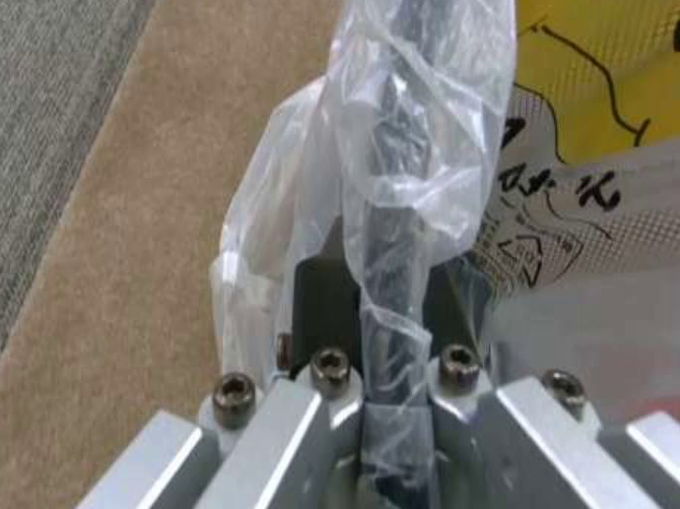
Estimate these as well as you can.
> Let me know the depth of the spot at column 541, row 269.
26.3 centimeters
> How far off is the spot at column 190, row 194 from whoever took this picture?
46.9 centimeters
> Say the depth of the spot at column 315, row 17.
61.1 centimeters
